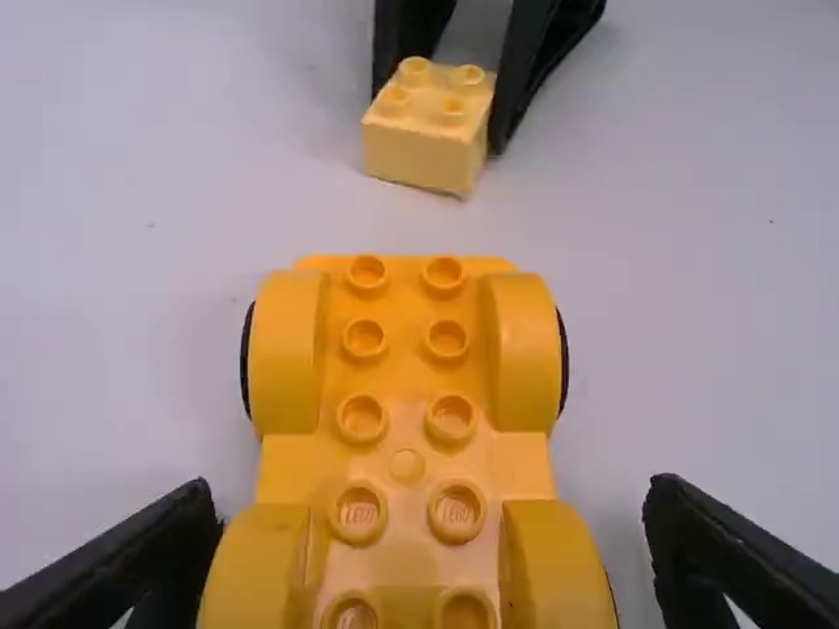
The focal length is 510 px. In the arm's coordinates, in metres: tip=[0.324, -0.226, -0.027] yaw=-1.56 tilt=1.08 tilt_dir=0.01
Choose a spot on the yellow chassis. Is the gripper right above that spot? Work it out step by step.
Yellow chassis: at (408, 419)
Going straight down, the gripper lands at: (433, 505)
Error right in the image: about -0.005 m
Error up in the image: about 0.011 m
Image right, in the arm's axes = (cos(yaw), sin(yaw)) = (cos(-1.56), sin(-1.56)) = (0.011, -1.000)
Image up, in the arm's axes = (-sin(yaw), cos(yaw)) = (1.000, 0.011)
Move = error right * image right + error up * image up = -0.005 * (0.011, -1.000) + 0.011 * (1.000, 0.011) = (0.011, 0.005) m
Target = tip + move = (0.324, -0.226) + (0.011, 0.005) = (0.335, -0.221) m
Length of the move = sqrt(0.011^2 + 0.005^2) = 0.012 m
Lined up (within 0.02 m)? 0.012 < 0.02, so yes
